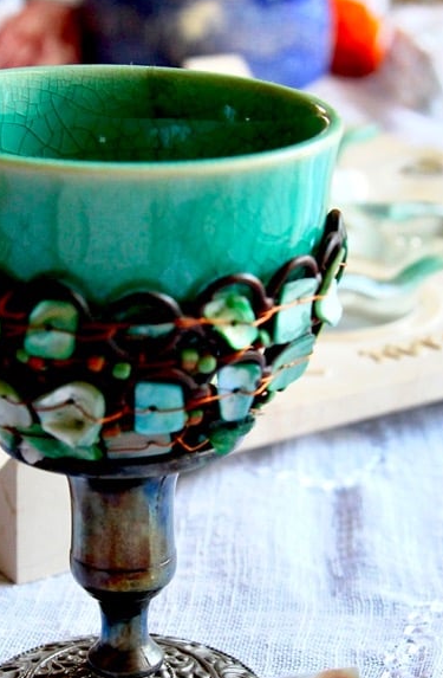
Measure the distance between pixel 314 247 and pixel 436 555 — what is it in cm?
19

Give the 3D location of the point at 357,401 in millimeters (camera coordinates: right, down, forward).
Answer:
(49, 22, 551)

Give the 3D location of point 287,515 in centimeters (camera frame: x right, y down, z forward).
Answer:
(2, 6, 51)

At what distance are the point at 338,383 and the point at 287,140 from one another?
0.68 feet

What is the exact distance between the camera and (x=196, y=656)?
0.40m

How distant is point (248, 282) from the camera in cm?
31

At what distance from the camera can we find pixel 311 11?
0.90 meters

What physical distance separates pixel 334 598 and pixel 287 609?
0.02 metres

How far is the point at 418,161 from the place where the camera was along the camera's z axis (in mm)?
818

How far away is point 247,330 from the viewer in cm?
32

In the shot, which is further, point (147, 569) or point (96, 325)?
point (147, 569)

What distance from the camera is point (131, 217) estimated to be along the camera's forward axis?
0.99 ft

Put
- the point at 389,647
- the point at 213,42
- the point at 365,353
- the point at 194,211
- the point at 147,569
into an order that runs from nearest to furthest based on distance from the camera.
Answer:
the point at 194,211 → the point at 147,569 → the point at 389,647 → the point at 365,353 → the point at 213,42

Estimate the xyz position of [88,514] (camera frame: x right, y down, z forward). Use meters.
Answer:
(-0.03, 0.04, 0.36)

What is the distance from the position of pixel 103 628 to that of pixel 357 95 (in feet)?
2.25

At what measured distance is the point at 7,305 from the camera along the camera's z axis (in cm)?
31

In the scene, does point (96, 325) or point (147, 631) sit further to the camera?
point (147, 631)

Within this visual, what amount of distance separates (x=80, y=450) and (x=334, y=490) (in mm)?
221

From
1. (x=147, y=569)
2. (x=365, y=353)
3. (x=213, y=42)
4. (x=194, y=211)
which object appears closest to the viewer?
(x=194, y=211)

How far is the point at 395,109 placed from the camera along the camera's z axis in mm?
997

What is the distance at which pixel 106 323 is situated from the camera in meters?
0.31

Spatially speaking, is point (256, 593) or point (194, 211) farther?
point (256, 593)
